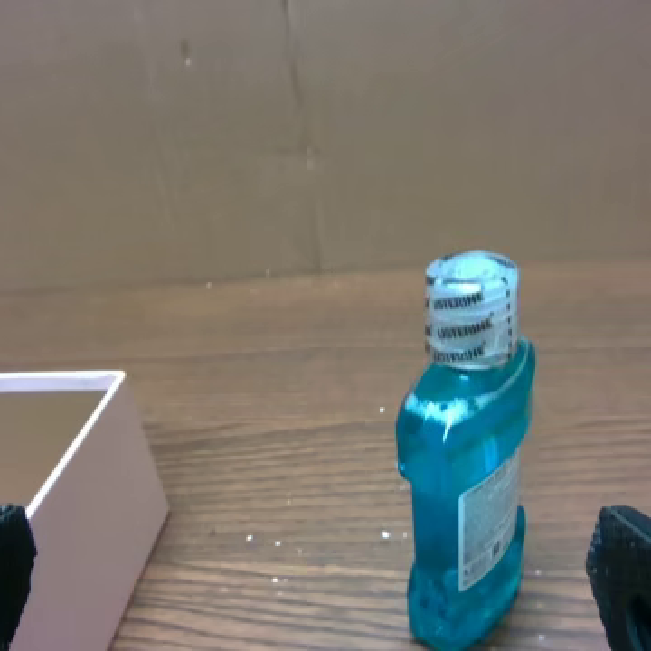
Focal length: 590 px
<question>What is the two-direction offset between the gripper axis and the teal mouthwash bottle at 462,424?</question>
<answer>2.1 inches right, then 1.7 inches down</answer>
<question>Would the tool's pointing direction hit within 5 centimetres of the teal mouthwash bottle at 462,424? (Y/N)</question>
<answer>N</answer>
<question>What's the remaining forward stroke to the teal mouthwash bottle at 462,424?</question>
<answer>~3.8 inches</answer>
